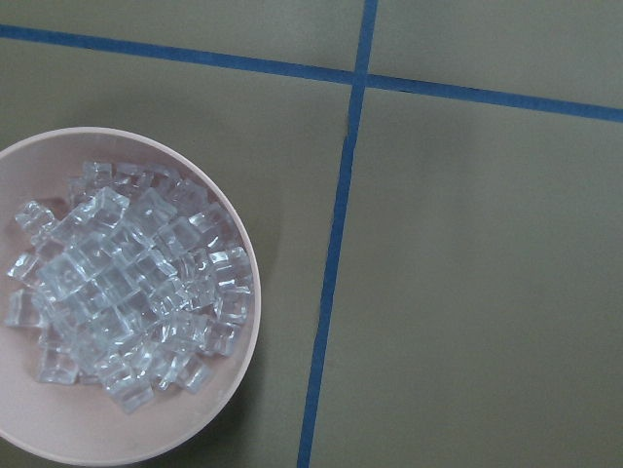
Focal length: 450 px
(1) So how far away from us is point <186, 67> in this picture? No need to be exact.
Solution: 354 mm.
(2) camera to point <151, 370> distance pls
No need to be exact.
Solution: The camera is 313 mm from point <151, 370>.
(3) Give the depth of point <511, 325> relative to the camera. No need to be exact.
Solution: The depth is 361 mm.
